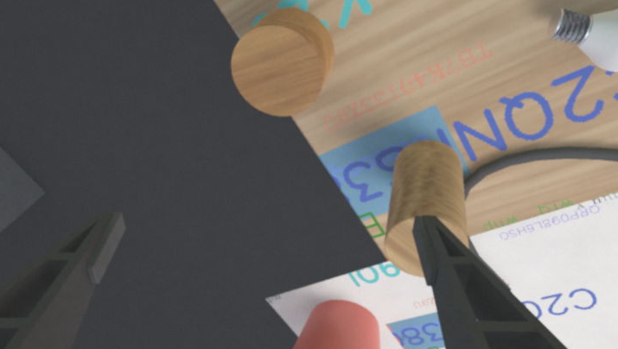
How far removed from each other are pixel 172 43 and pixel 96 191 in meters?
0.608

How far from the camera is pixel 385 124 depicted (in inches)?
10.92

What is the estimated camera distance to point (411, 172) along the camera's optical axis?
0.253 m

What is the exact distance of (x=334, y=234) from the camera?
54.86 inches

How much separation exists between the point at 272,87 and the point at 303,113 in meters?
0.045

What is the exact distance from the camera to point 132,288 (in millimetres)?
1748

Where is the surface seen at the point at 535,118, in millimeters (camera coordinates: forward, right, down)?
(256, 122, -30)

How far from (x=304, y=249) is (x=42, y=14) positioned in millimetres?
940

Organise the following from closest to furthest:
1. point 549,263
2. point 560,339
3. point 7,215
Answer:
point 549,263
point 560,339
point 7,215

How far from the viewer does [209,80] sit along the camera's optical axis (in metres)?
1.202

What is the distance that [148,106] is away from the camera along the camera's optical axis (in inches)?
50.66

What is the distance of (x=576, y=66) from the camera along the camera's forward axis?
23.7 cm

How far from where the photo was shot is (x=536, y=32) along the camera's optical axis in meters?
0.232

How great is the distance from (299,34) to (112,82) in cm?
117.7

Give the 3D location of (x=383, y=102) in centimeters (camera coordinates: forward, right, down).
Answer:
(27.0, 4.2, -4.1)

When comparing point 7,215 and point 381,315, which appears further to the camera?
point 7,215

